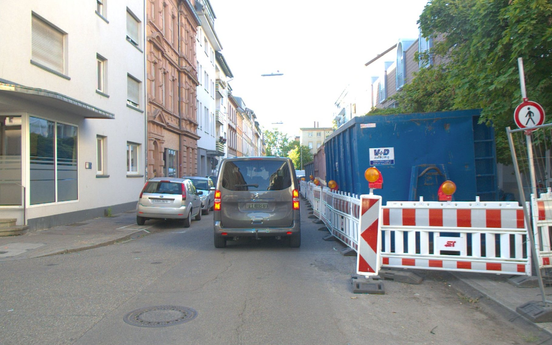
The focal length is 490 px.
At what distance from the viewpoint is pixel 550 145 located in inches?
445

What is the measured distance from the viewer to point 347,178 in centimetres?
1082

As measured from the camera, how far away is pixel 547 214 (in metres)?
6.71

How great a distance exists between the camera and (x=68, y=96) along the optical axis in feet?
50.0

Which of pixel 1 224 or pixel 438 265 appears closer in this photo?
pixel 438 265

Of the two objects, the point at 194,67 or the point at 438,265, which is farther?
the point at 194,67

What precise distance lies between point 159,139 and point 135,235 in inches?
529

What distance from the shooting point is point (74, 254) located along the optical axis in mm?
9827

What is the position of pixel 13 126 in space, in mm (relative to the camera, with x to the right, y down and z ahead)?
(-8195, -1362, 15302)

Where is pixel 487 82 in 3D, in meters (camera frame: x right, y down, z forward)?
(3.50, -1.42, 8.08)

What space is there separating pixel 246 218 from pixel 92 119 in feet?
32.1

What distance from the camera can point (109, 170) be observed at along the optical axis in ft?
61.6

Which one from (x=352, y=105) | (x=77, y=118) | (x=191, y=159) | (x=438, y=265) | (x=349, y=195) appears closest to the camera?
(x=438, y=265)

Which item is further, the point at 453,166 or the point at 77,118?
the point at 77,118

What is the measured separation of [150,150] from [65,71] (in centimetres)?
879

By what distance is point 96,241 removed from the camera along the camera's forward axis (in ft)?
37.7

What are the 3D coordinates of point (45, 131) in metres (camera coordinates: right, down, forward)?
(-7.87, -1.33, 16.67)

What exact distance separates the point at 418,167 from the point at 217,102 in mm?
44340

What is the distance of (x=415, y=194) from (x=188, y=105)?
26234 millimetres

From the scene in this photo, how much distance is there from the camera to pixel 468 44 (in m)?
8.77

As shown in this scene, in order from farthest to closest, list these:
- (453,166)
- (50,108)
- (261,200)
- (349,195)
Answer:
(50,108) → (349,195) → (261,200) → (453,166)

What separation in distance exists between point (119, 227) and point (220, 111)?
125 feet

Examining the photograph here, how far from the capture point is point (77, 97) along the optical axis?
15.9 m
